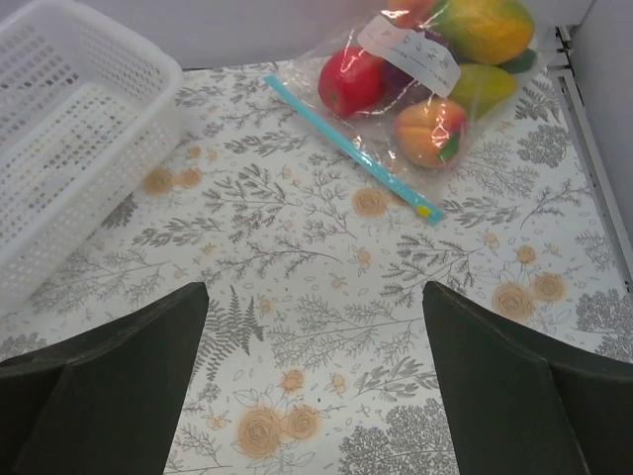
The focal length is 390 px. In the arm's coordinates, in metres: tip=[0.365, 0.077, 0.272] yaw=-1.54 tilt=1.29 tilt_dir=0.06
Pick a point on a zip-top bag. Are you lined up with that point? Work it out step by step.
Zip-top bag: pixel (416, 79)
Where the gripper would land if lowered straight down: (343, 367)
Error right in the image: about 0.087 m
Error up in the image: about 0.272 m
Image right, in the arm's axes = (cos(yaw), sin(yaw)) = (cos(-1.54), sin(-1.54)) = (0.031, -1.000)
Image up, in the arm's axes = (-sin(yaw), cos(yaw)) = (1.000, 0.031)
Move = error right * image right + error up * image up = 0.087 * (0.031, -1.000) + 0.272 * (1.000, 0.031) = (0.275, -0.079) m
Goal = tip + move = (0.365, 0.077) + (0.275, -0.079) = (0.640, -0.002) m
Length of the move = sqrt(0.275^2 + (-0.079)^2) = 0.286 m
Lined up (within 0.02 m)? 0.286 >= 0.02, so no
